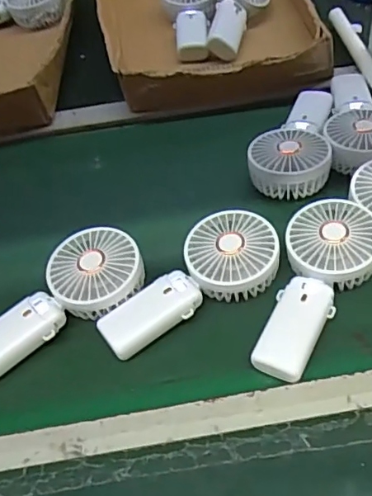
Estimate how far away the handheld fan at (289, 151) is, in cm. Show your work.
Opposite edges: (303, 92), (303, 198)
Physical span ≈ 12.3 cm
Span in pixels = 198 − 92 = 106 px
Focal length ≈ 540 px
Distance = focal length × physical span / span in pixels = 540 × 12.3 / 106 = 62.7 cm
